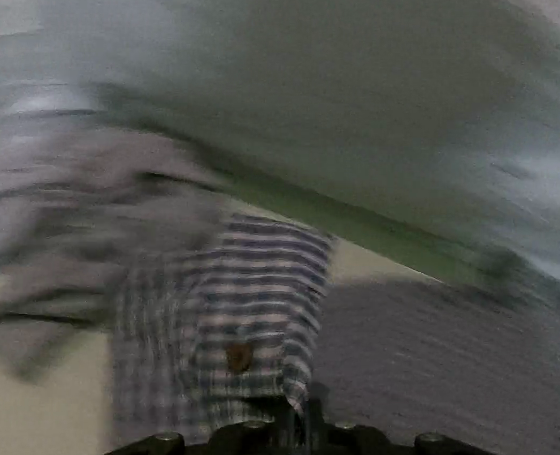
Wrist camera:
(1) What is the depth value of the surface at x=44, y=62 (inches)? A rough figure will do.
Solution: 16
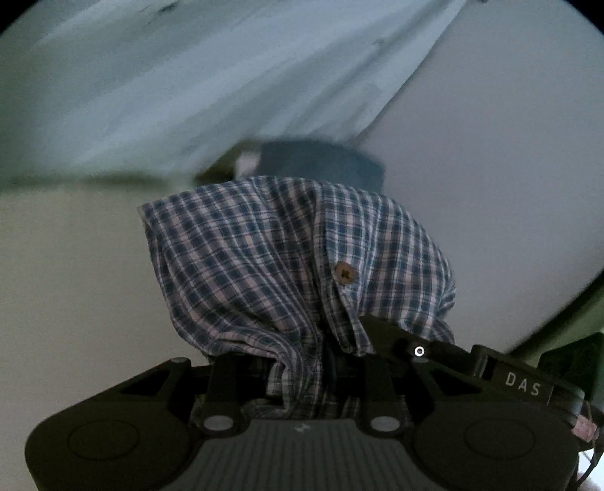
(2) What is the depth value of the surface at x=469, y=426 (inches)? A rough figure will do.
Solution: 2
